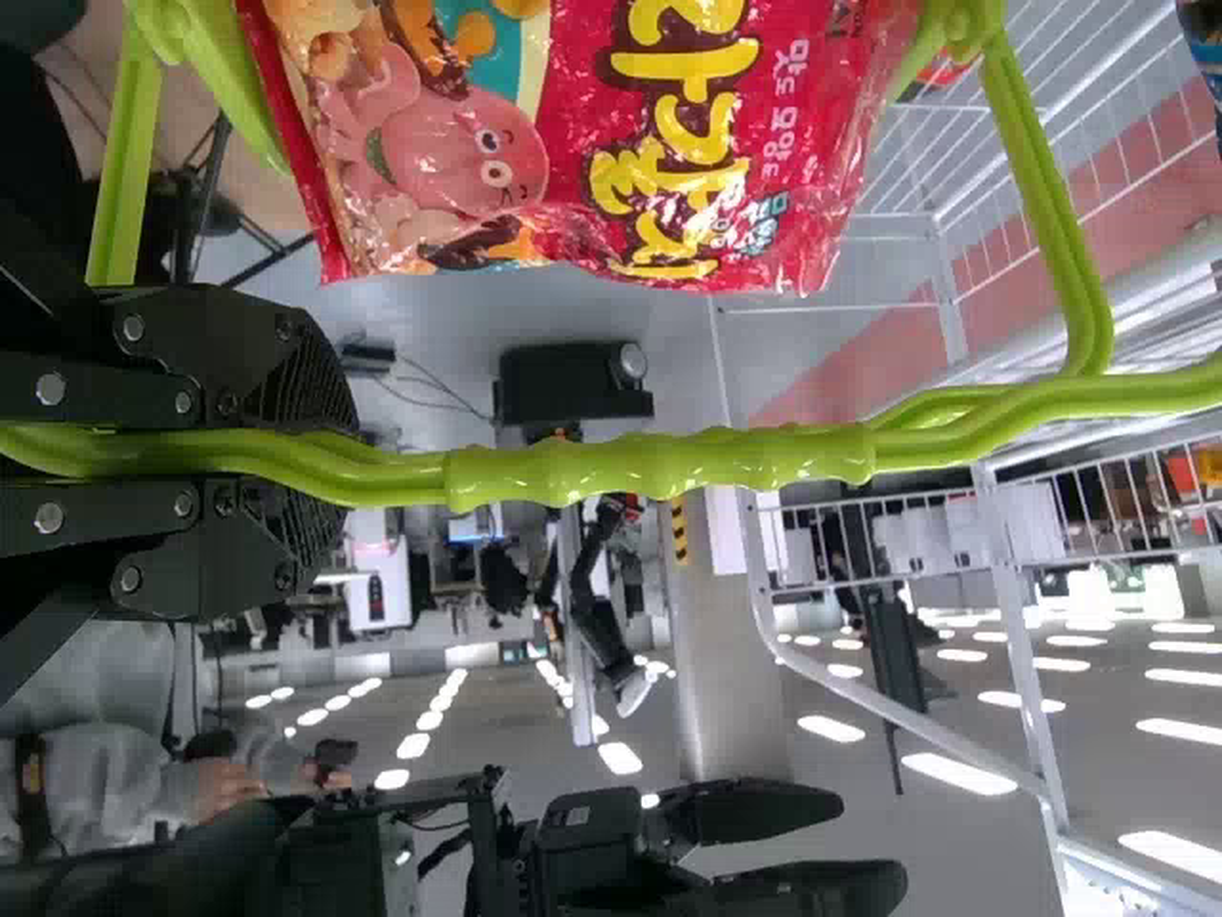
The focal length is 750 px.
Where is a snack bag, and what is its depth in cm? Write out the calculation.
Location: (676, 144)
Opposite edges: (287, 147), (867, 147)
Apparent size = 867 − 287 = 580 px
Real size ≈ 18.3 cm
Depth = focal length × real size / apparent size = 750 × 18.3 / 580 = 23.7 cm
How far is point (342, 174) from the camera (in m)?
0.235
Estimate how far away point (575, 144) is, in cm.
23.6
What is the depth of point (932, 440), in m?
0.174
